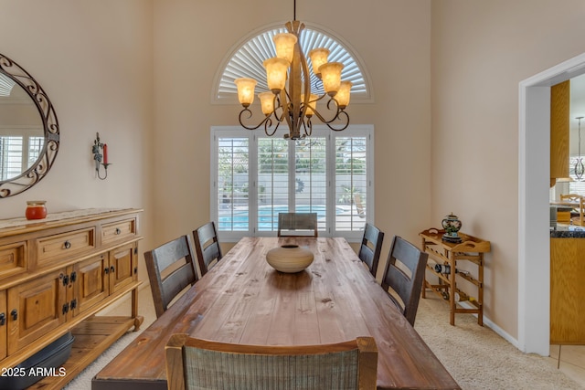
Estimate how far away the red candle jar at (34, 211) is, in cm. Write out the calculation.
Endpoints: (25, 210), (46, 210)
Real size ~ 13.9 cm
Size in pixels = 46 - 25 = 21 px
Focal length ~ 280 px
Distance = focal length * real size / size in pixels = 280 * 13.9 / 21 = 185.3 cm
